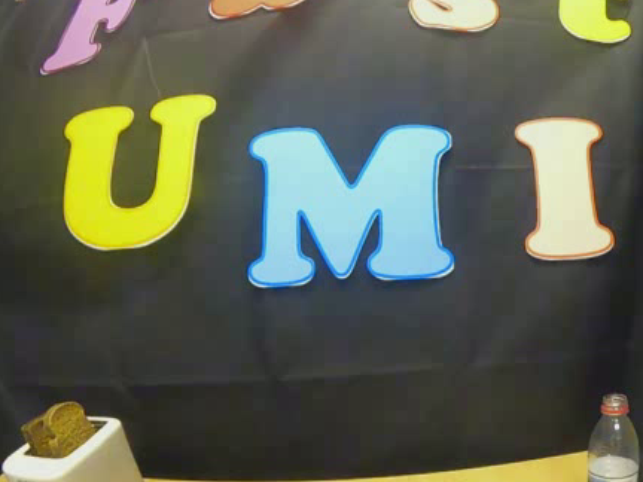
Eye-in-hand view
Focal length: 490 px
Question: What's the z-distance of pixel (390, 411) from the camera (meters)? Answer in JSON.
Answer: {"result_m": 0.772}

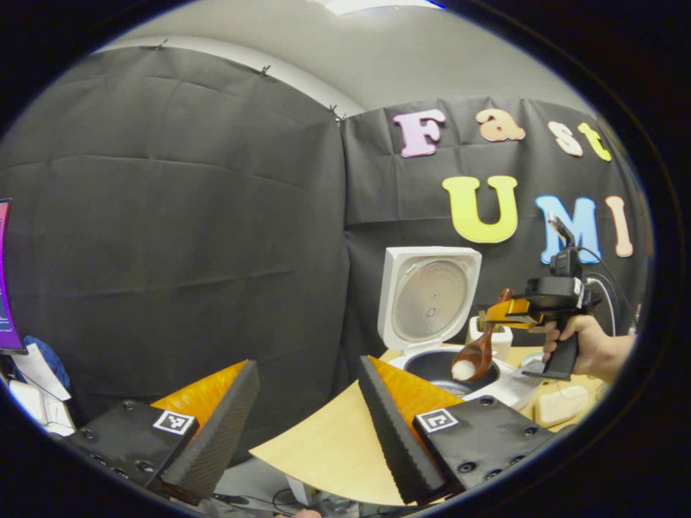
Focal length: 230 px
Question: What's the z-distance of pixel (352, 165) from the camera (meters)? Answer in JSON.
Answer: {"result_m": 1.262}

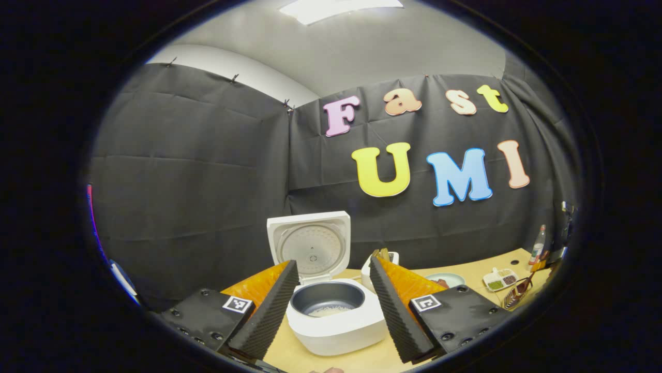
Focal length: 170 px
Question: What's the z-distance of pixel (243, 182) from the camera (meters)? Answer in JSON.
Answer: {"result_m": 0.915}

